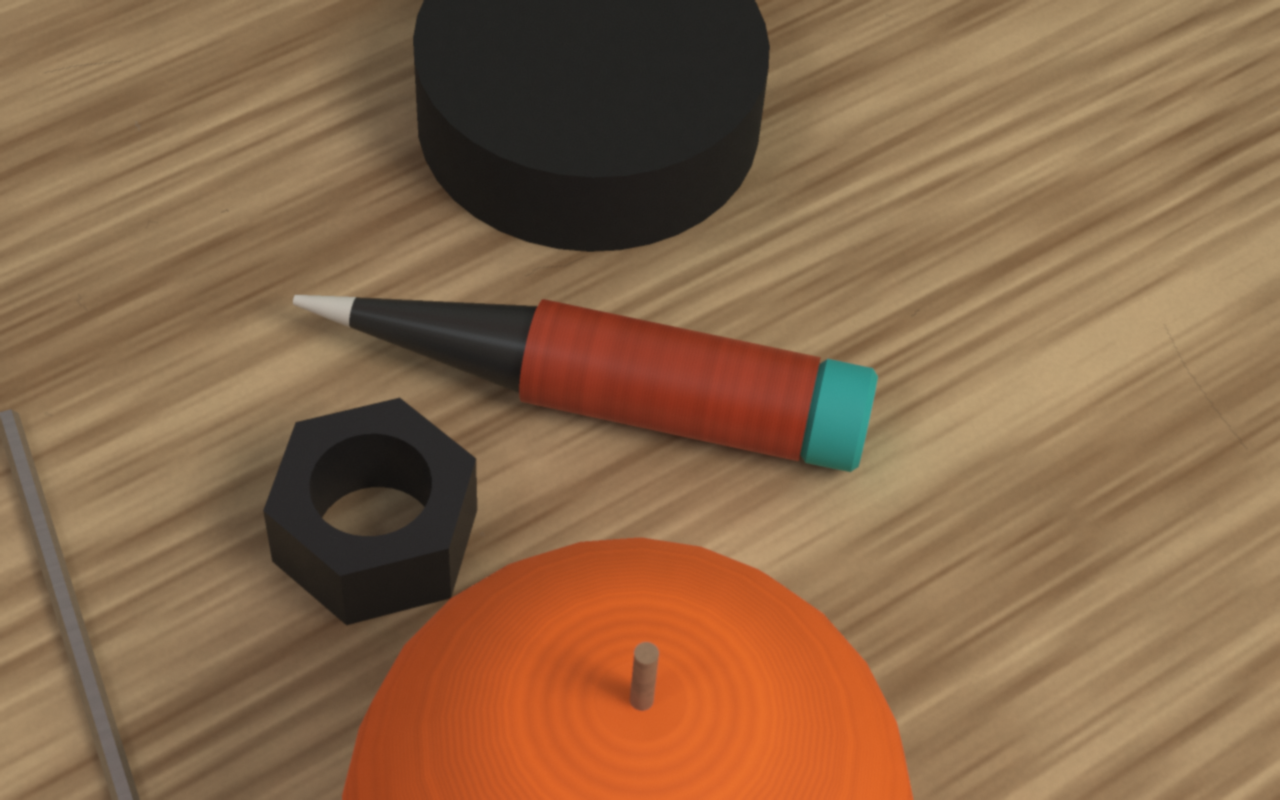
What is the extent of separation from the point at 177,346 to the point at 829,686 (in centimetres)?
13.2

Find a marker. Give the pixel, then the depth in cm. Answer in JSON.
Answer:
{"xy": [635, 372], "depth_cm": 30.7}

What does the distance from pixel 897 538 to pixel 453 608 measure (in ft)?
0.29

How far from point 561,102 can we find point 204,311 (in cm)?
6.2

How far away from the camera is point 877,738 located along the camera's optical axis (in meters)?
0.24

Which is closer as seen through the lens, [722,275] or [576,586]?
[576,586]

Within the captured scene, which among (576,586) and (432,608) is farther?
(432,608)

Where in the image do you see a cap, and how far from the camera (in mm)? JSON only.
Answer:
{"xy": [590, 113], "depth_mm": 330}

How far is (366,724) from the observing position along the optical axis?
24.2 cm

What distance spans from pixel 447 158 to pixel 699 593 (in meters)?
0.12

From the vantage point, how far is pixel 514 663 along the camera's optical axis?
0.23 metres

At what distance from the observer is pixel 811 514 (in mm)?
311

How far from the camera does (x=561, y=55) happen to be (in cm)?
33.6

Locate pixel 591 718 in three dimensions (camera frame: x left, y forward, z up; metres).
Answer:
(0.005, 0.224, -0.033)

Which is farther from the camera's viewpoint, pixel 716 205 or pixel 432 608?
pixel 716 205

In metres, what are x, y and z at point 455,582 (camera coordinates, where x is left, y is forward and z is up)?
(0.026, 0.301, -0.025)

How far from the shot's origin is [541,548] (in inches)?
12.04

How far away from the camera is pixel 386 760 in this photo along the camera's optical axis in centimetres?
23.3

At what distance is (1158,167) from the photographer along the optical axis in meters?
0.35
